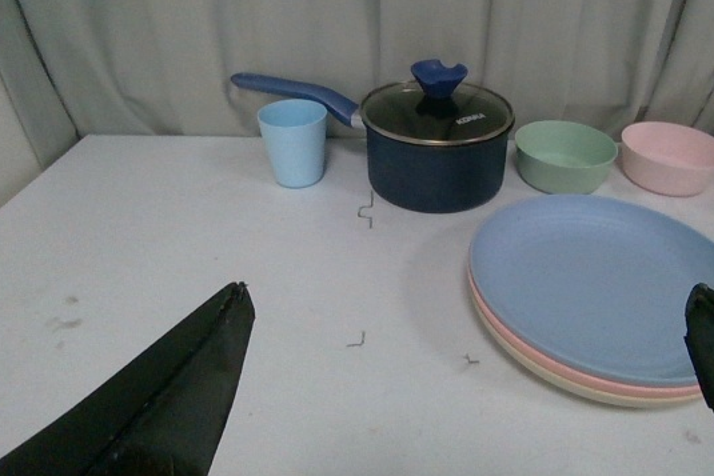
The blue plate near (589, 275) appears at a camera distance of 47.8cm.
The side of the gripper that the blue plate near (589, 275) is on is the right.
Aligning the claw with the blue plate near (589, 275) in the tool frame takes 15.3cm right and 24.7cm down.
